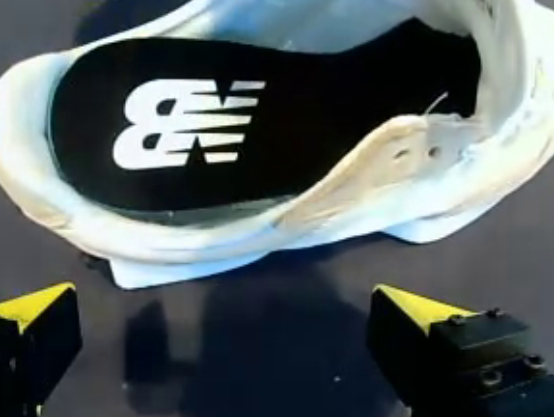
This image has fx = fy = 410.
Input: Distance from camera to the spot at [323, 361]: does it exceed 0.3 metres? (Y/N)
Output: N
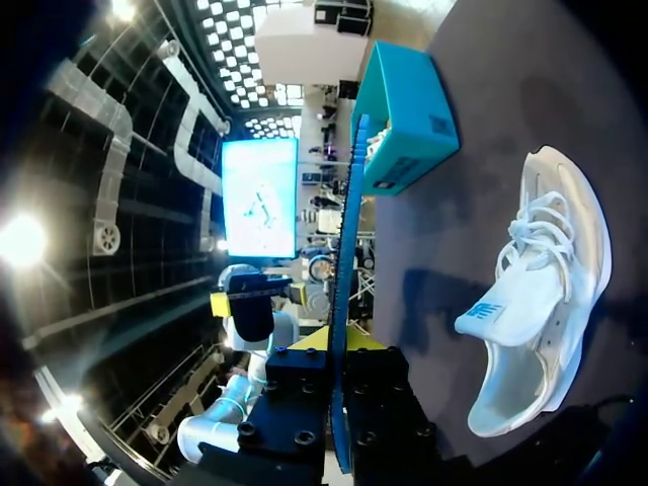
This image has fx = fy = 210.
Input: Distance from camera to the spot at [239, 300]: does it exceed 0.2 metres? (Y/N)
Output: Y
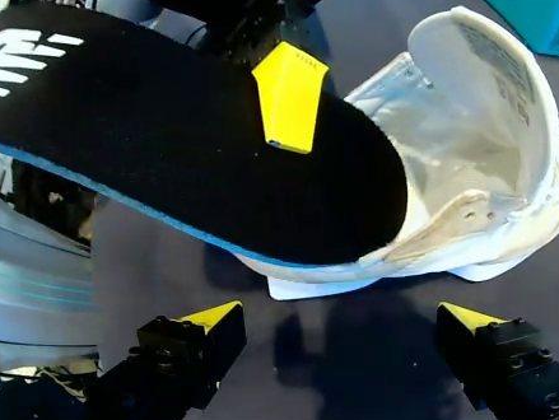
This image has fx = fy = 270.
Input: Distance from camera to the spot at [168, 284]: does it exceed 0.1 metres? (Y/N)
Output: Y
